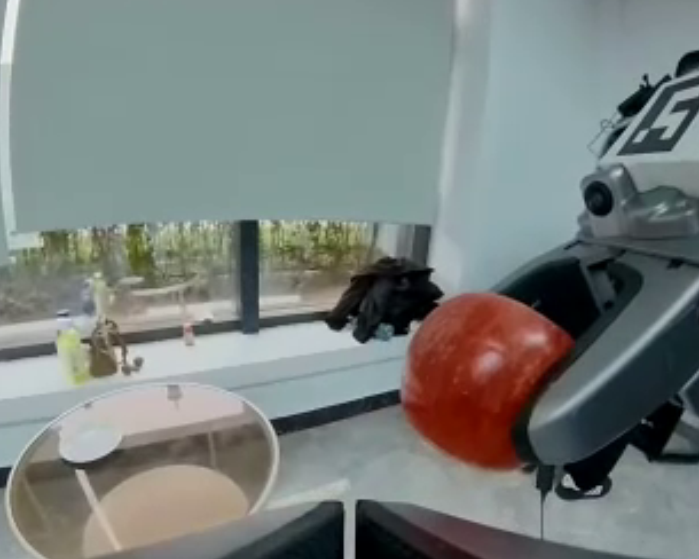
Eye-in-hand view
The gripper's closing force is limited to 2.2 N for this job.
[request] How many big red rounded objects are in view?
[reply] Just one
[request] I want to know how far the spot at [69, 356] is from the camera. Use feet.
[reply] 3.3
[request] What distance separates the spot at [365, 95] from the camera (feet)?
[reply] 5.0
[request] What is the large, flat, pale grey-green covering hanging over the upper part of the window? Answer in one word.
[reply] Blind
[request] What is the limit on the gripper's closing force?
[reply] 2.2 N
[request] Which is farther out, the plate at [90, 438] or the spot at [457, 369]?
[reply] plate
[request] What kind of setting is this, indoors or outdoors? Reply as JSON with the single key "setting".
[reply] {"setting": "indoors"}
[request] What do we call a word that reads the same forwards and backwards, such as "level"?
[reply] A word that reads the same in both directions is called a palindrome.
